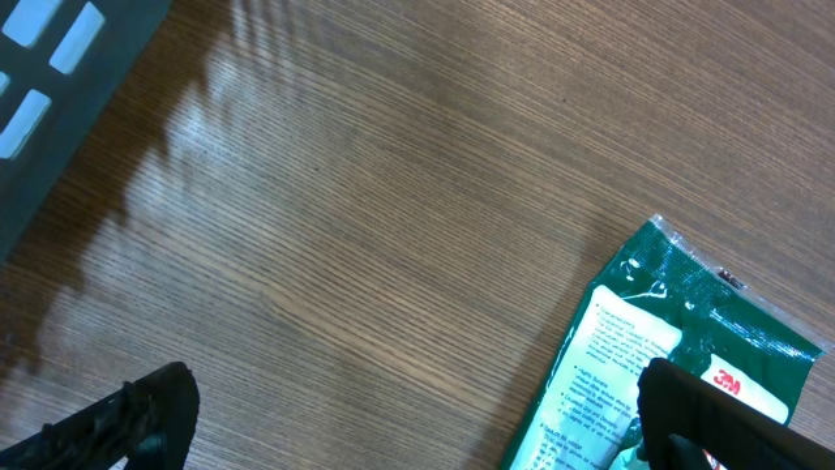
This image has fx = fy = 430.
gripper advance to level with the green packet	11.7 cm
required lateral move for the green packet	right
